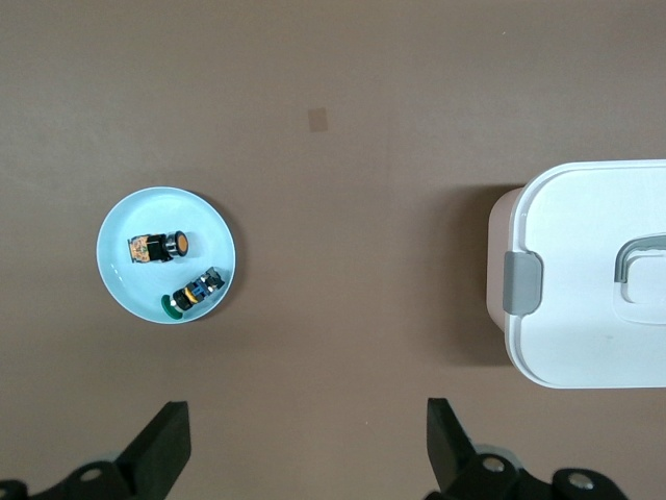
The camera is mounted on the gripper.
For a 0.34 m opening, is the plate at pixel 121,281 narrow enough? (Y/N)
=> Y
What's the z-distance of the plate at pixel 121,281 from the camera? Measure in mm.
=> The plate at pixel 121,281 sits about 559 mm away.
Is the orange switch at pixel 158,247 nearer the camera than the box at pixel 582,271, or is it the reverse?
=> The box sits closer.
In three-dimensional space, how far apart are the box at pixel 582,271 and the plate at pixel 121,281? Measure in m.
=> I'd say 0.573 m.
